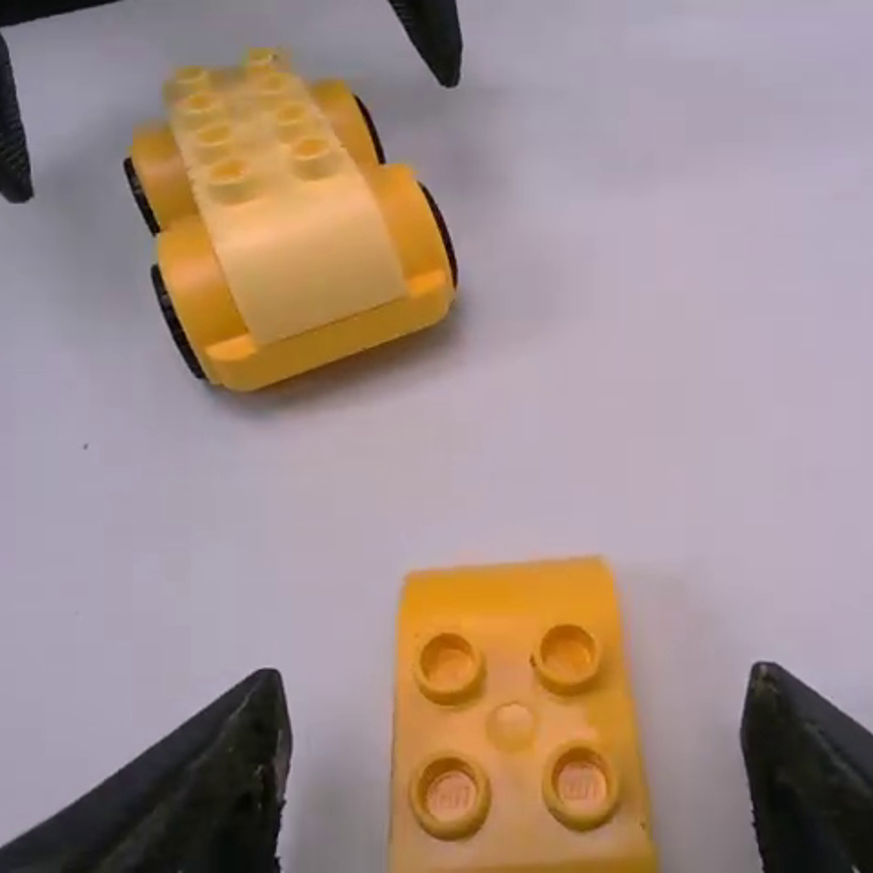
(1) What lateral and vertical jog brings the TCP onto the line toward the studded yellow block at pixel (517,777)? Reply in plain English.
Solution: Adjust 0.0 cm left and 0.5 cm down.
